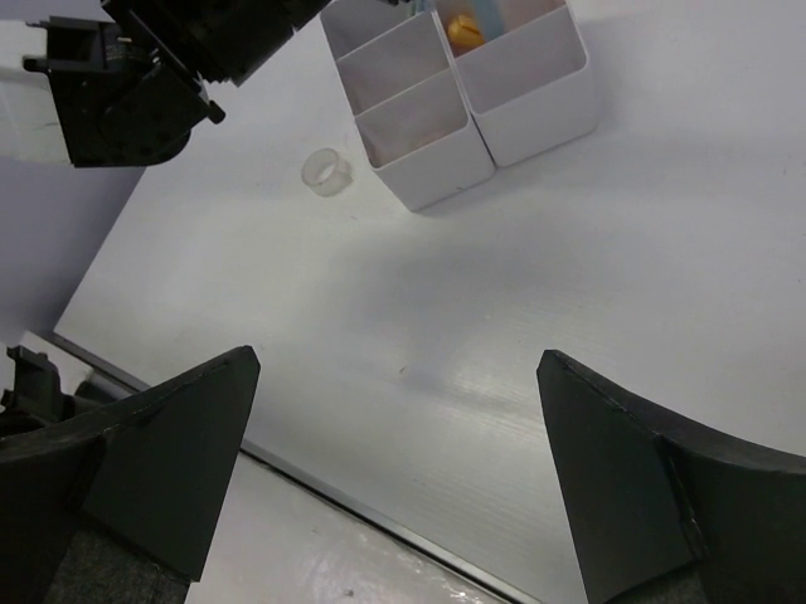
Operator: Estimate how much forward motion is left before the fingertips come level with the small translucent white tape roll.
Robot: 37.4 cm.
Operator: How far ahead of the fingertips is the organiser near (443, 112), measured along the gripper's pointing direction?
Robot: 31.9 cm.
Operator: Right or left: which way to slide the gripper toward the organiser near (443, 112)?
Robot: Right.
